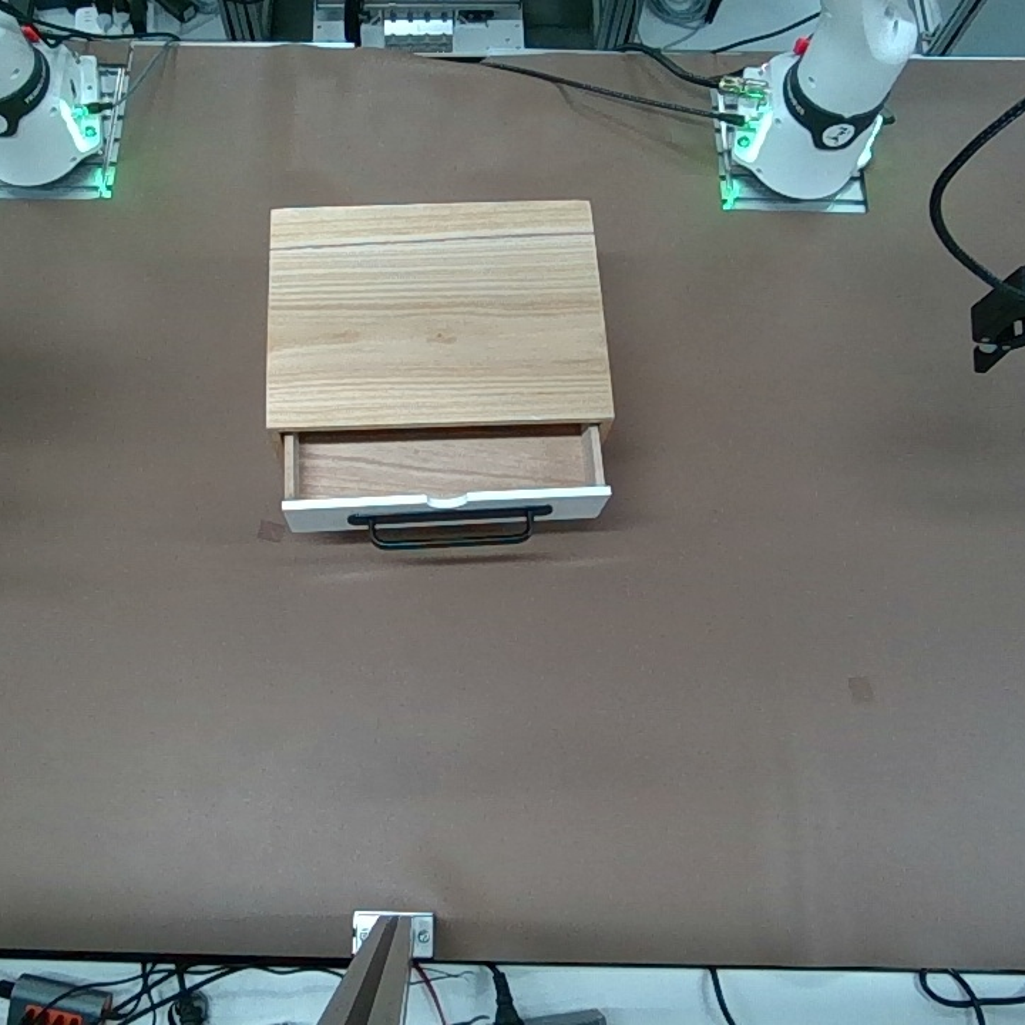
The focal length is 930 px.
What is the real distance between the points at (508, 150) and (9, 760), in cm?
99.6
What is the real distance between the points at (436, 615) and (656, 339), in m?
0.461
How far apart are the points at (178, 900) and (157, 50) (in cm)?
114.3
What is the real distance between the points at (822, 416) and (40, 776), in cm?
101.5
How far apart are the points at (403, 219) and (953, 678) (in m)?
0.801
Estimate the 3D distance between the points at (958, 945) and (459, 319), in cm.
83.1
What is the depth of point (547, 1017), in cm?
94.6
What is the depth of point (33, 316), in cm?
120.5
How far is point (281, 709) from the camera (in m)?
1.044
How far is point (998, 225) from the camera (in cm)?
124.2
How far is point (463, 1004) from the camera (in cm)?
95.3
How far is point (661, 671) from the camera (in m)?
1.057
